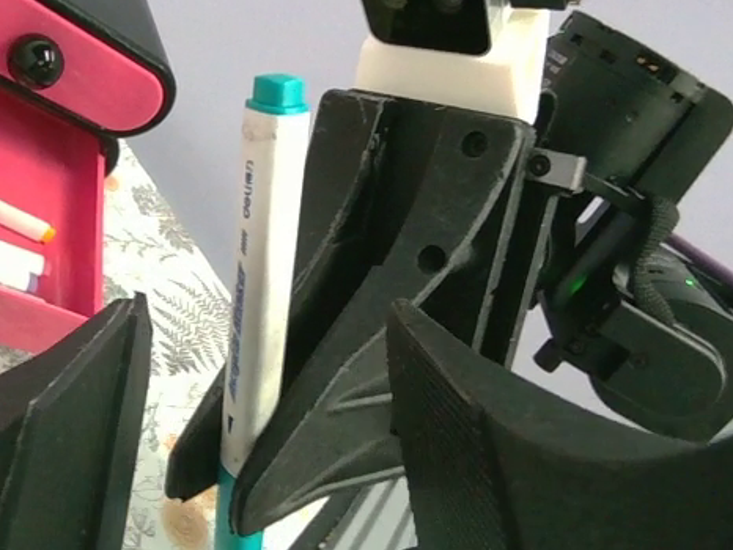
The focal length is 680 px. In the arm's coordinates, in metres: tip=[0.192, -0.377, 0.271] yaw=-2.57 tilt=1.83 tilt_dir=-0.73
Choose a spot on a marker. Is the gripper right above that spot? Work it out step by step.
Marker: at (277, 120)
Going straight down, the gripper lands at: (264, 305)
Error right in the image ≈ -0.028 m
Error up in the image ≈ 0.003 m
Image right, in the arm's axes = (cos(yaw), sin(yaw)) = (cos(-2.57), sin(-2.57)) = (-0.841, -0.541)
Image up, in the arm's axes = (-sin(yaw), cos(yaw)) = (0.541, -0.841)
Move = error right * image right + error up * image up = -0.028 * (-0.841, -0.541) + 0.003 * (0.541, -0.841) = (0.025, 0.013) m
Target = tip + move = (0.192, -0.377) + (0.025, 0.013) = (0.217, -0.364) m
Distance to move = sqrt(0.025^2 + 0.013^2) = 0.028 m
Lined up (within 0.02 m)? 0.028 >= 0.02, so no
